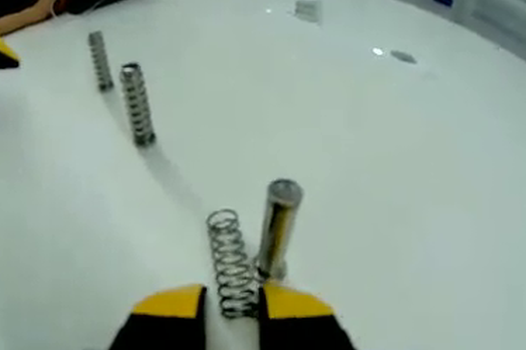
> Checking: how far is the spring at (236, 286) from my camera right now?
Roughly 12.0 cm.
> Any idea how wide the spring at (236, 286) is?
Roughly 1.6 cm.
